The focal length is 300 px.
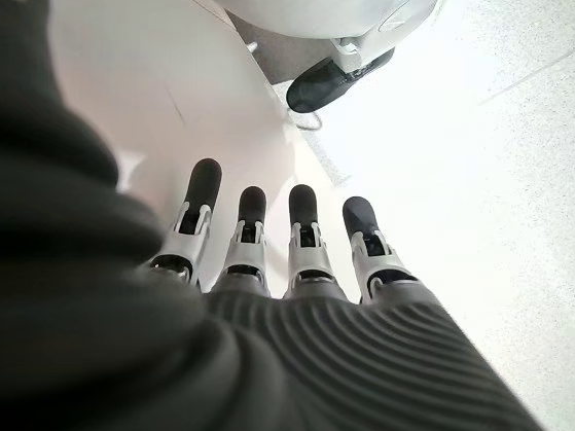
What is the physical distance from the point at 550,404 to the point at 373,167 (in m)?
0.55

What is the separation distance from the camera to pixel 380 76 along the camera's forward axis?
49.5cm

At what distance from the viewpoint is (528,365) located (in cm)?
59.4

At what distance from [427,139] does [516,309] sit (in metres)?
0.33

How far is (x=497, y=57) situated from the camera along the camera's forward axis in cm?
46.6

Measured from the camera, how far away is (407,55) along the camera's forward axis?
48.1 cm

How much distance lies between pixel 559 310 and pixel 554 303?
0.01 meters

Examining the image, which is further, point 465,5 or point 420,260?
point 420,260

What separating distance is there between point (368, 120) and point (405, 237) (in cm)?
21.2

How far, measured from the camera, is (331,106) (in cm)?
51.8

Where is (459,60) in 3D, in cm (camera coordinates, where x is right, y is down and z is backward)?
(25.0, -22.8, -47.4)

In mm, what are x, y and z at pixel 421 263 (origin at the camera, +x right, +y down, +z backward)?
(234, 85, -576)

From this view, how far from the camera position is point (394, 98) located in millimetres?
502

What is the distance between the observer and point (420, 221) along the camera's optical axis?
1.816 ft

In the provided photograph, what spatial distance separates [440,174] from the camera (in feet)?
1.73

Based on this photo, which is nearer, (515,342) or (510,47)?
(510,47)

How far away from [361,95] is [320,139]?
9.3 centimetres

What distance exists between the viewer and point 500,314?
577mm

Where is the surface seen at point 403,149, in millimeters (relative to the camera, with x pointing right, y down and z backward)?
(188, -108, -523)

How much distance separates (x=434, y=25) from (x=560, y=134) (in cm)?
24.2
